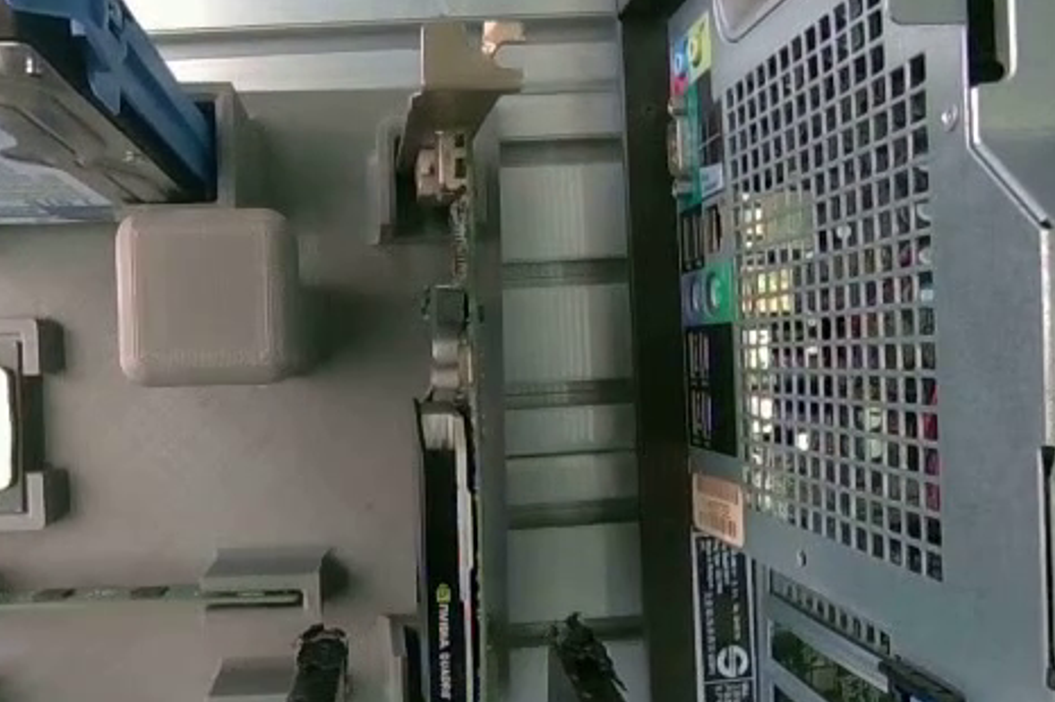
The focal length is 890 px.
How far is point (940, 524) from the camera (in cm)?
15.3
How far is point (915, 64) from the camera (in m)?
0.154
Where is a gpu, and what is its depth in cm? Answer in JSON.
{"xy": [449, 524], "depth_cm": 21.3}
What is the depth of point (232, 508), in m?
0.287
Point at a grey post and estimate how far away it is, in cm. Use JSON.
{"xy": [204, 293], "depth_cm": 14.5}
